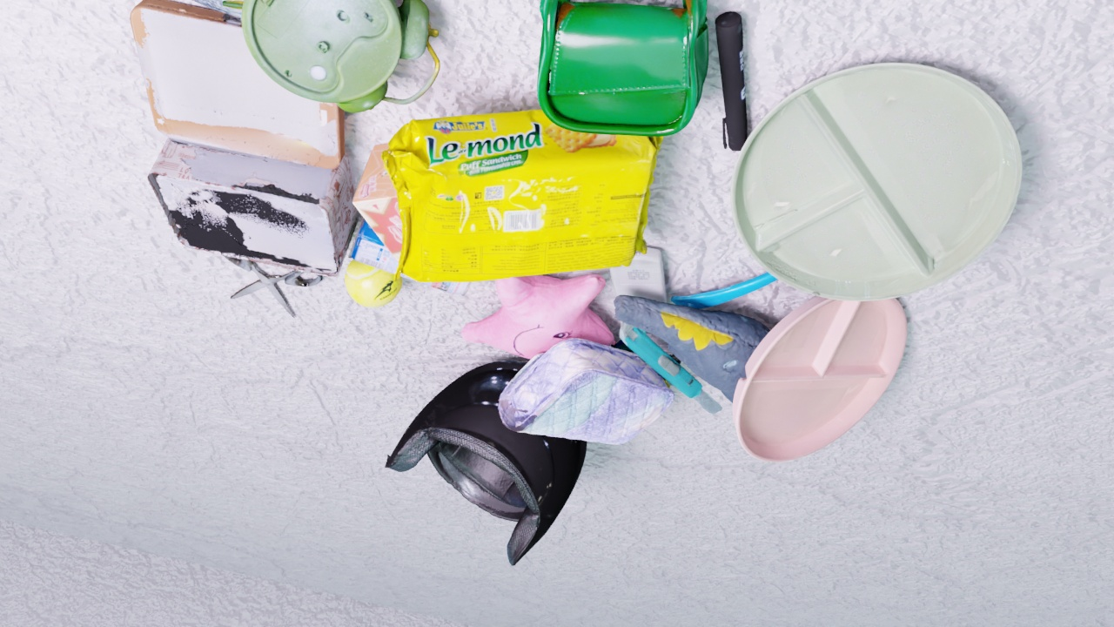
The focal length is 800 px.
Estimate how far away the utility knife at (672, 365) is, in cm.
96.9
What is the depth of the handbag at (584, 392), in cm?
96.3
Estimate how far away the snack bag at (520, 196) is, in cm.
70.4
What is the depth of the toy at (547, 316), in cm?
93.1
